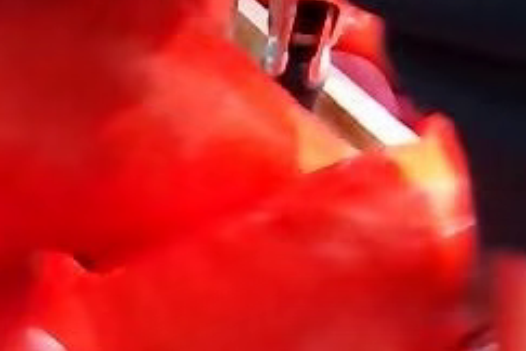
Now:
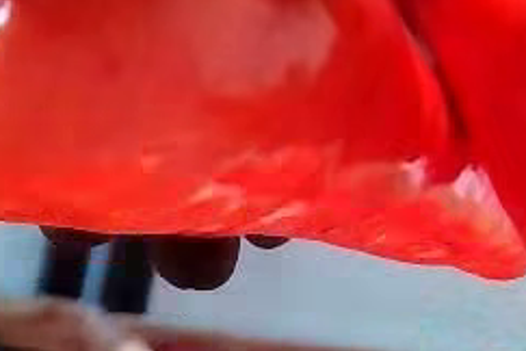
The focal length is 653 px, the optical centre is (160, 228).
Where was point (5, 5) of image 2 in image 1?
moved
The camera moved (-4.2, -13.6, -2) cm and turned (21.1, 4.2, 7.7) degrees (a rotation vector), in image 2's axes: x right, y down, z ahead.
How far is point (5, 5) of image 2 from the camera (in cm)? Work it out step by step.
In image 1: it moved, so can't triangulate
Estimated depth ≈ 5.9 cm
